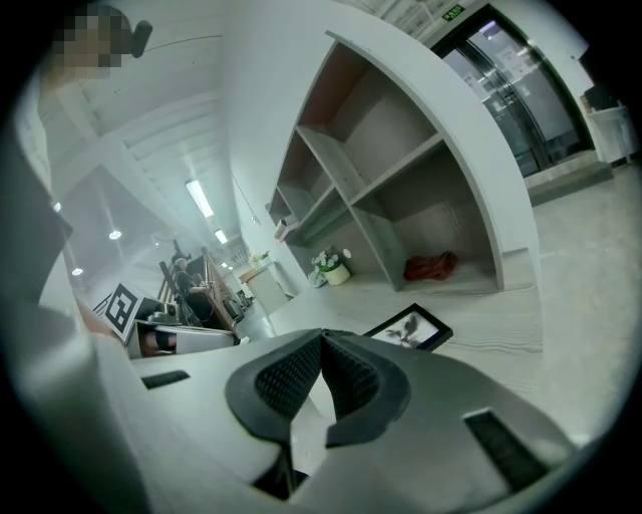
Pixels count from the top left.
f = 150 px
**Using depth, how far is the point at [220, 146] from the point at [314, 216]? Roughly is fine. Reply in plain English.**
I get 212 centimeters.

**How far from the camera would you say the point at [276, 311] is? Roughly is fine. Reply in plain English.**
Roughly 86 centimeters from the viewpoint.

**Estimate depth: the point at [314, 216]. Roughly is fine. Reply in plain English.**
Depth: 63 centimeters.

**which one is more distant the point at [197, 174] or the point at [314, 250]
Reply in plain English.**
The point at [197, 174], I'd say.

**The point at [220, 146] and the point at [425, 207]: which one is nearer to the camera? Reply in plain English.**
The point at [425, 207] is in front.

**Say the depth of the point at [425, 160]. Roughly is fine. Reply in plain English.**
28 centimeters, roughly.

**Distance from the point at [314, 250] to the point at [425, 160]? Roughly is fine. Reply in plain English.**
Best guess: 77 centimeters.

